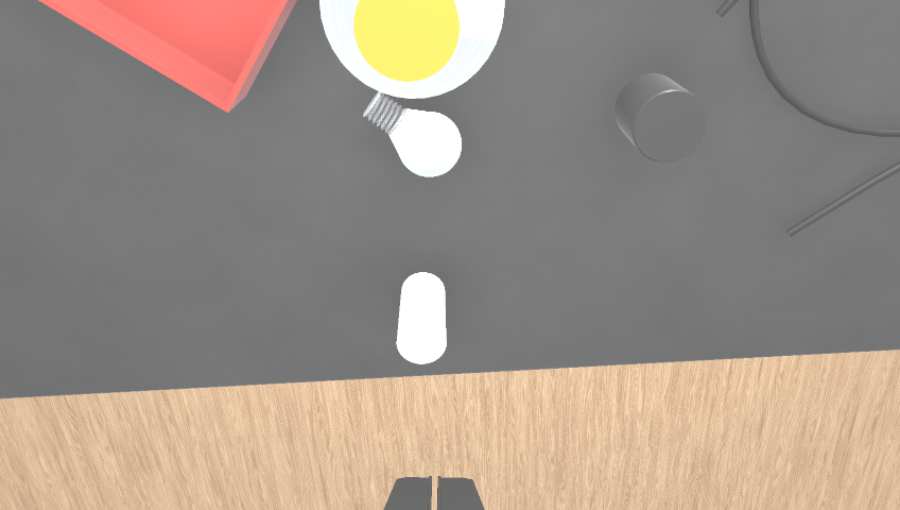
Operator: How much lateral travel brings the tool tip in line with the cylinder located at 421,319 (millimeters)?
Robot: Left 10 mm
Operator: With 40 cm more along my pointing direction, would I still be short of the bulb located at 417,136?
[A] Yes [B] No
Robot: B
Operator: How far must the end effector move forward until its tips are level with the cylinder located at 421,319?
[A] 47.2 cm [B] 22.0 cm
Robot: B
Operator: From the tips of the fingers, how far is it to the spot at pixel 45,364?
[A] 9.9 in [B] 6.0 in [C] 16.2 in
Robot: C
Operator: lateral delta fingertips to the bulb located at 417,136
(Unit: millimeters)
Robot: Left 11 mm
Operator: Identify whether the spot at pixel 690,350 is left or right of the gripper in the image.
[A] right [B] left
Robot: A
